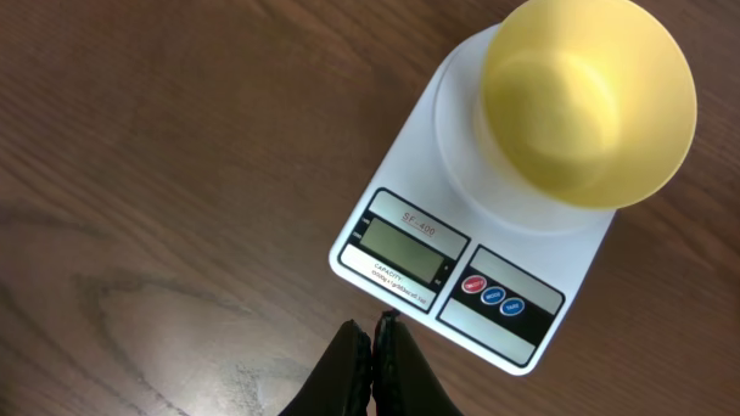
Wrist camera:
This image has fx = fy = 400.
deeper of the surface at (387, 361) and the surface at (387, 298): The surface at (387, 298).
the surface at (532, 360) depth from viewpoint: 252 mm.
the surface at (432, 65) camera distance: 284 mm.
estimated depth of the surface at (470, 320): 251 mm.
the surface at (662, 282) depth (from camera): 282 mm.
